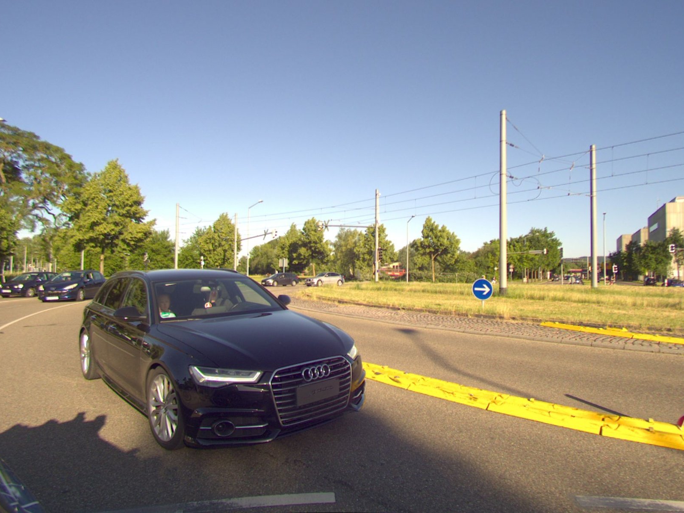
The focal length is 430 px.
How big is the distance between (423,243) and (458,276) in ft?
55.3

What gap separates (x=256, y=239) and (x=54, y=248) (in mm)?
20020

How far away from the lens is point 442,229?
227ft

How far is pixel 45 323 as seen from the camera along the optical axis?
1306 centimetres

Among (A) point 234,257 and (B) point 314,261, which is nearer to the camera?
(A) point 234,257

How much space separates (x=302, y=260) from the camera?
200 ft

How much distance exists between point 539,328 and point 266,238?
4087cm

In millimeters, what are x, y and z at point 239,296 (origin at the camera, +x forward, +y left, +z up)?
(5657, 1368, -515)

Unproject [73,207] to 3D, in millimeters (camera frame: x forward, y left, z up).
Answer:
(36764, 23399, 4096)

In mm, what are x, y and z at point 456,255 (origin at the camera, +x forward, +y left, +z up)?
(67585, -18067, 128)

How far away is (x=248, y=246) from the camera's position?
54.0 meters

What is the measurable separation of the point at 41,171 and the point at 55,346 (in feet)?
146

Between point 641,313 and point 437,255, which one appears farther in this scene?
point 437,255

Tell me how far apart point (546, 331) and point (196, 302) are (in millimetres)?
7649

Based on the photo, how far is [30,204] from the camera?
40.6 meters

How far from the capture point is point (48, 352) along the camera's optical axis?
26.4ft

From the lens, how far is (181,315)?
5733 mm

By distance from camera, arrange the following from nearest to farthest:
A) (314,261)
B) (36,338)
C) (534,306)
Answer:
1. (36,338)
2. (534,306)
3. (314,261)

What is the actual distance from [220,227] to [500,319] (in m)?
55.6

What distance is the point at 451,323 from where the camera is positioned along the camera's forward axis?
1101cm

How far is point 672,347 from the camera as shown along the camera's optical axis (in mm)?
7668

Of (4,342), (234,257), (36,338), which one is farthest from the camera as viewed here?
(234,257)

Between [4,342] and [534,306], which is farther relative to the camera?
[534,306]
